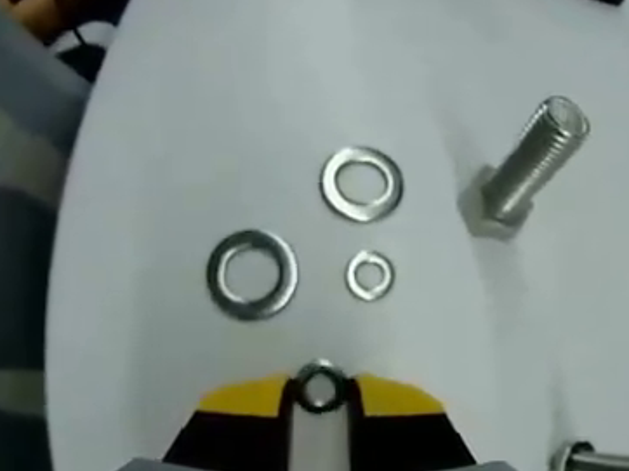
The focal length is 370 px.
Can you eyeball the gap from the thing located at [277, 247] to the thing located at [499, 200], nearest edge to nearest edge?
7.2 cm
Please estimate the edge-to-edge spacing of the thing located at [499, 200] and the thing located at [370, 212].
2.6 cm
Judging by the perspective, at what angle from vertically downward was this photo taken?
23 degrees
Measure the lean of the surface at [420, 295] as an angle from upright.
90 degrees
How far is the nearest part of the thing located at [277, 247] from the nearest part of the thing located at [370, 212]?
2.5 cm
